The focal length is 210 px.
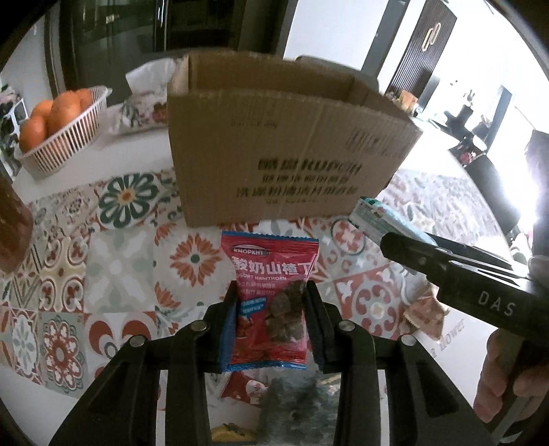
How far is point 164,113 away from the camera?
0.287 metres

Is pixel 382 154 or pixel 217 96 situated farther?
pixel 382 154

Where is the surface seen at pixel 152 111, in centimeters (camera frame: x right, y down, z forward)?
(-20.6, -20.9, 27.6)

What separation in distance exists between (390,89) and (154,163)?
2953mm

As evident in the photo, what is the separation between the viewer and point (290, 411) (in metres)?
0.137

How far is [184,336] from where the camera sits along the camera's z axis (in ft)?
0.224

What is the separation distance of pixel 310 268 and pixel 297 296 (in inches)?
0.70

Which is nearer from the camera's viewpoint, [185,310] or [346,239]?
[185,310]

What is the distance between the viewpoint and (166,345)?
2.65 inches

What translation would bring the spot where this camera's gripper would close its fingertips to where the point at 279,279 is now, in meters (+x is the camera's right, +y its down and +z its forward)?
(0.004, -0.011, -0.025)

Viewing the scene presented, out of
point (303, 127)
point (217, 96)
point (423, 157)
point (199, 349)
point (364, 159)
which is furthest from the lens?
point (423, 157)

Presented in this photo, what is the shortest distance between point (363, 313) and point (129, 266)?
0.261 m

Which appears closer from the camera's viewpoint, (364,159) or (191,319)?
(191,319)

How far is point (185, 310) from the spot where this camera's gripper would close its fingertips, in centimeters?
10.1

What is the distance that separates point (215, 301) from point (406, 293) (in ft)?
0.775

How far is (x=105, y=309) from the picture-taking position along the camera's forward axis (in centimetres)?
15.5

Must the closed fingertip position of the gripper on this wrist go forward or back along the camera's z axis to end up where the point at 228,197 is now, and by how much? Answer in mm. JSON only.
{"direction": "forward", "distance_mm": 69}

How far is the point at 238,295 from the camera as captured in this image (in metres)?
0.099

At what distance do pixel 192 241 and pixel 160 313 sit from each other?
8.4 cm

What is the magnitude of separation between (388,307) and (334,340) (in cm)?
19.2

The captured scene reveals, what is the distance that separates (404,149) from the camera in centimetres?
19.1

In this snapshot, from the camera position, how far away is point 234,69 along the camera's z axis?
200 mm

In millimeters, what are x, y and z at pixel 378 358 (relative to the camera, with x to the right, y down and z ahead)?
(39, 46, 60)

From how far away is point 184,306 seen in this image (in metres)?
0.179

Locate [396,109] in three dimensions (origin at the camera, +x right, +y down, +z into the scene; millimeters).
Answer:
(165, -164, 209)

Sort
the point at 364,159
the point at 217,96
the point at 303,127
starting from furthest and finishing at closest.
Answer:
the point at 364,159, the point at 303,127, the point at 217,96

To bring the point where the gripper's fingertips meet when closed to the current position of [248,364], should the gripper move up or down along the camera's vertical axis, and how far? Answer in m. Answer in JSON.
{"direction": "down", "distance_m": 0.033}
